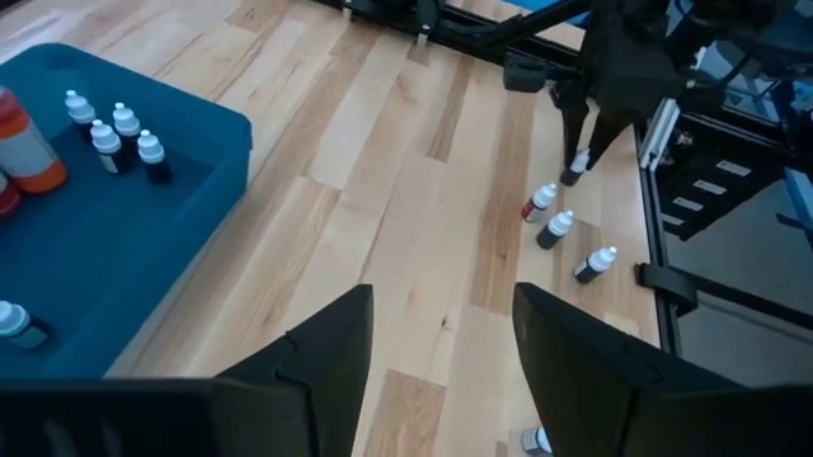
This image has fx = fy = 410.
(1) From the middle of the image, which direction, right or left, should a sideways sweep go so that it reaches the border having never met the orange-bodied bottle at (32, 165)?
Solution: right
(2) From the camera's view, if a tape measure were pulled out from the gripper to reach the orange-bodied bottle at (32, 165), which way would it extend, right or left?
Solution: left
